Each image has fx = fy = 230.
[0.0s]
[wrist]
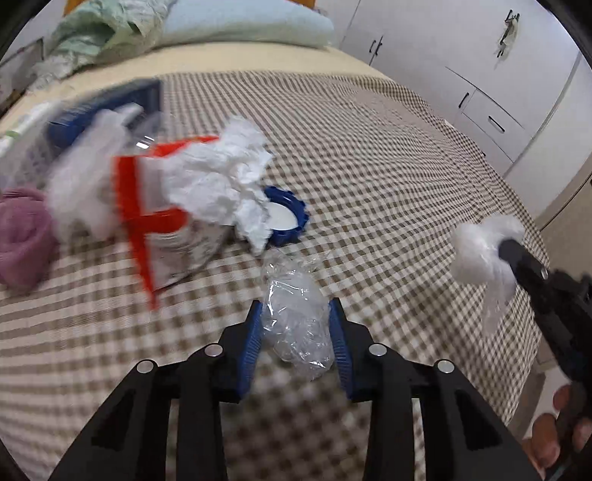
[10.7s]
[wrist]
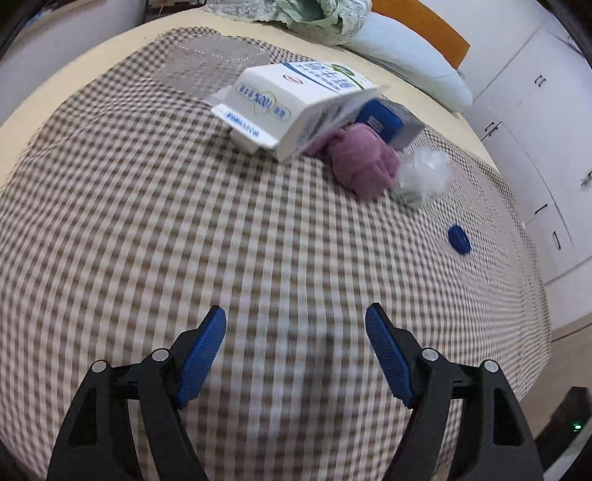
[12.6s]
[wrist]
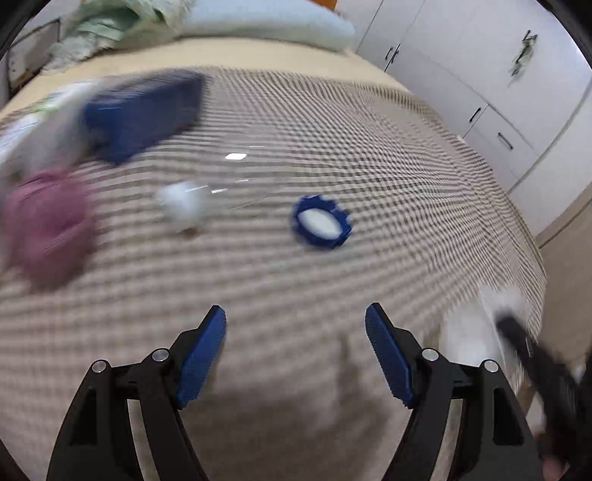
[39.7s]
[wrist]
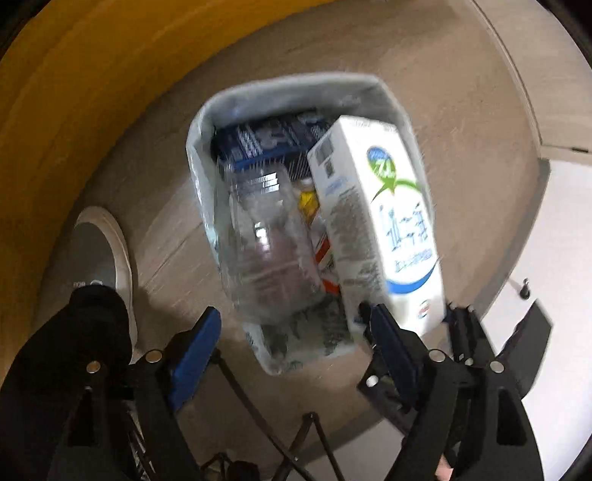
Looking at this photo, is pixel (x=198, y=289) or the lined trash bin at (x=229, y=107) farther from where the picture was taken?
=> That would be pixel (x=198, y=289).
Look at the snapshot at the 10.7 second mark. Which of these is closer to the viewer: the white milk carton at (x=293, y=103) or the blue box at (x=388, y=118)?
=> The white milk carton, it seems.
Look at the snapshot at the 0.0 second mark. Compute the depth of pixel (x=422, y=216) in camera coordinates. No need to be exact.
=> It's about 25 cm away.
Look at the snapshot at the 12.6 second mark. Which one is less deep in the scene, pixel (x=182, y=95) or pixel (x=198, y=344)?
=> The closer one is pixel (x=198, y=344).
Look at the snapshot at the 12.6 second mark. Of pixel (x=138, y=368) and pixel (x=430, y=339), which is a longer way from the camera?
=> My answer is pixel (x=430, y=339).
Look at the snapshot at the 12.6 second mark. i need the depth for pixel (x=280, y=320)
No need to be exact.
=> Estimated at 15 cm.
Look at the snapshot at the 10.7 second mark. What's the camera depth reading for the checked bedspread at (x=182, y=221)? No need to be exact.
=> Estimated at 17 cm.
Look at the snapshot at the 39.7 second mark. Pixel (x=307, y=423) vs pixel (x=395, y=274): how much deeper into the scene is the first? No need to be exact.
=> About 31 cm.
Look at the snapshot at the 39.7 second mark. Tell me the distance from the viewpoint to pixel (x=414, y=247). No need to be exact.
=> About 17 cm from the camera.
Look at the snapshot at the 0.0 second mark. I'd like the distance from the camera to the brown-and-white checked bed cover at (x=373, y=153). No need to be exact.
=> I'd say 31 cm.
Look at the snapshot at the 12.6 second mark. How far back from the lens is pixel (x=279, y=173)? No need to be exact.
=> Estimated at 23 cm.
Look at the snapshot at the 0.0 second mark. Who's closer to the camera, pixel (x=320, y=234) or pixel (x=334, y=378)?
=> Pixel (x=334, y=378), by the look of it.
